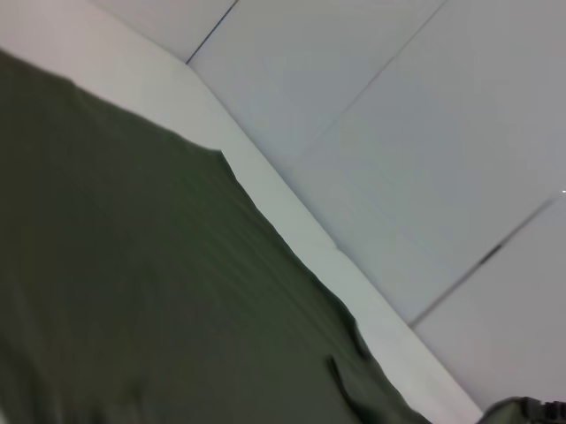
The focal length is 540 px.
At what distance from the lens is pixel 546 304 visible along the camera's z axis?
32.96 inches

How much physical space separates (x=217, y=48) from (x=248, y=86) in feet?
0.440

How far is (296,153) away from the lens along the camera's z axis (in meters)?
1.101

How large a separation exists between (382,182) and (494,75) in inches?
10.24

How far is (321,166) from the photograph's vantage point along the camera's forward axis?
1069 mm

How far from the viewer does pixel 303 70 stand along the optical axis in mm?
1122

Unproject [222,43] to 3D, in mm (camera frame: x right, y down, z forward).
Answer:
(-125, -393, 1233)

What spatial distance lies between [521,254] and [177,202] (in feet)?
1.877

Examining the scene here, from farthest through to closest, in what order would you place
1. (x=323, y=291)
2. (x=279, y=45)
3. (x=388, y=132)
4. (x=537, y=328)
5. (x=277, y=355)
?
(x=279, y=45) > (x=388, y=132) > (x=537, y=328) > (x=323, y=291) > (x=277, y=355)

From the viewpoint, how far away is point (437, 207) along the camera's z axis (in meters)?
0.942

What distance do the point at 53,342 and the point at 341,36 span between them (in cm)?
93.0

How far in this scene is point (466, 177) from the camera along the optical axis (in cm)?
92.5

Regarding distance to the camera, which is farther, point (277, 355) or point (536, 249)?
point (536, 249)

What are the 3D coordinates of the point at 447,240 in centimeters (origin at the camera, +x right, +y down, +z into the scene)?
(29.0, 4.3, 92.6)

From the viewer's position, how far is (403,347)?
2.654 feet

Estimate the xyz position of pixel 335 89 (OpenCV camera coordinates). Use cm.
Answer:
(11.7, -25.2, 107.8)

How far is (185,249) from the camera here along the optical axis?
519 mm

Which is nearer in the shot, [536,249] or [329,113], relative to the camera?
[536,249]

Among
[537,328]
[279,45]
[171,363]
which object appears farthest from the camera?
[279,45]

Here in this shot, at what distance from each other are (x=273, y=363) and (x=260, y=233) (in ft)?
0.867

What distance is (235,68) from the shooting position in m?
1.207

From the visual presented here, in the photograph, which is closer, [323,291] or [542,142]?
[323,291]

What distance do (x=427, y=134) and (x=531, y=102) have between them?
6.74 inches
